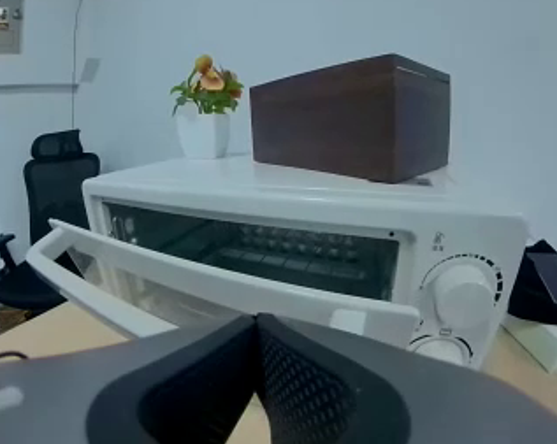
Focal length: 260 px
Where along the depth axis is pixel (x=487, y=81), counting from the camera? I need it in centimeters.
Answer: 64.3cm
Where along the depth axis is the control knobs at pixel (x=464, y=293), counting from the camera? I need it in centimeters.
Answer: 14.8cm
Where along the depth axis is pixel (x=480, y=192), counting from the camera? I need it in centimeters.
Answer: 17.0cm
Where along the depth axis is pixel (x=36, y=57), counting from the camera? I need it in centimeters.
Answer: 110.6cm
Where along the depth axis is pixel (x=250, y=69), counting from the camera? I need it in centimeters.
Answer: 97.0cm
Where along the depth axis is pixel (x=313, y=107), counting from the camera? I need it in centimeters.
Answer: 23.8cm
